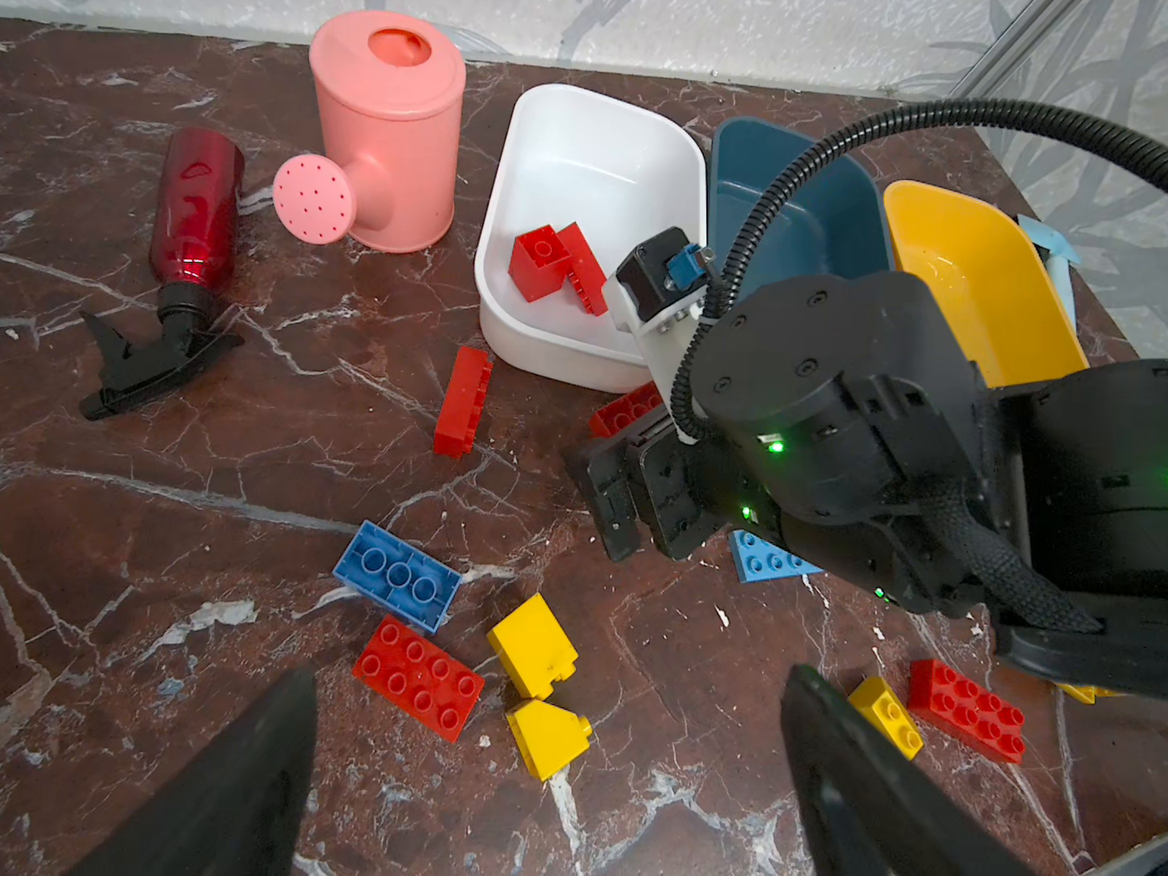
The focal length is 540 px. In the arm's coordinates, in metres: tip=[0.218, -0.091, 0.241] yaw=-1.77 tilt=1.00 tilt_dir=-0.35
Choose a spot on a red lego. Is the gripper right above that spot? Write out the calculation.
Red lego: at (404, 667)
Spot straight below the gripper: (448, 715)
Error right in the picture ≈ -0.025 m
Error up in the picture ≈ 0.021 m
Picture right, in the arm's axes = (cos(yaw), sin(yaw)) = (cos(-1.77), sin(-1.77)) = (-0.198, -0.980)
Picture up, in the arm's axes = (-sin(yaw), cos(yaw)) = (0.980, -0.198)
Move = error right × picture right + error up × picture up = -0.025 × (-0.198, -0.980) + 0.021 × (0.980, -0.198) = (0.026, 0.020) m
New position = tip + move = (0.218, -0.091) + (0.026, 0.020) = (0.244, -0.071) m
Length of the move = √(0.026² + 0.020²) = 0.033 m
Lined up (within 0.02 m)? 0.033 ≥ 0.02, so no
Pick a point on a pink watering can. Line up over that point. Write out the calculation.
Pink watering can: at (388, 67)
Spot straight below the gripper: (448, 715)
Error right in the picture ≈ -0.073 m
Error up in the picture ≈ 0.329 m
Picture right, in the arm's axes = (cos(yaw), sin(yaw)) = (cos(-1.77), sin(-1.77)) = (-0.198, -0.980)
Picture up, in the arm's axes = (-sin(yaw), cos(yaw)) = (0.980, -0.198)
Move = error right × picture right + error up × picture up = -0.073 × (-0.198, -0.980) + 0.329 × (0.980, -0.198) = (0.337, 0.006) m
New position = tip + move = (0.218, -0.091) + (0.337, 0.006) = (0.555, -0.085) m
Length of the move = √(0.337² + 0.006²) = 0.337 m
Lined up before moving (within 0.02 m)? 0.337 ≥ 0.02, so no
